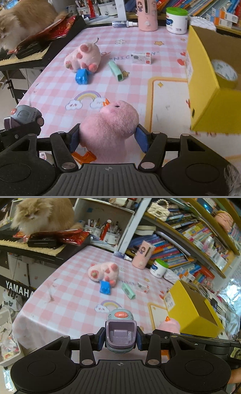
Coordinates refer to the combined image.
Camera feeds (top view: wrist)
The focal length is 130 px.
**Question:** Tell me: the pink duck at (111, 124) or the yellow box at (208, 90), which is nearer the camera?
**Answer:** the pink duck

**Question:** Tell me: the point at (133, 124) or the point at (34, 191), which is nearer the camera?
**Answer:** the point at (34, 191)

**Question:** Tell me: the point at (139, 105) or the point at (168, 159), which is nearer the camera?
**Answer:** the point at (168, 159)

